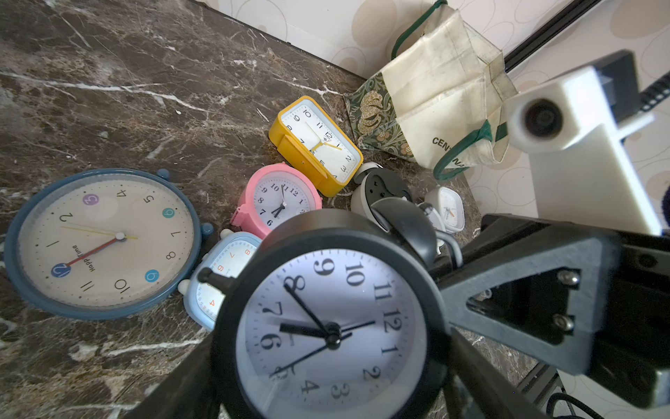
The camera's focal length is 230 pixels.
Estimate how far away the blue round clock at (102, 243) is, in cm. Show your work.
Physical span ≈ 12.2 cm
Opposite edges: (92, 170), (113, 318)
Span in pixels = sqrt((113 - 92)^2 + (318 - 170)^2) = 149 px
Distance from the camera = focal length * physical span / span in pixels = 230 * 12.2 / 149 = 18.8 cm
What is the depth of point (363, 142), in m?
0.493
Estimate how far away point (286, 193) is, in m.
0.323
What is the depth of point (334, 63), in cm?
59.4
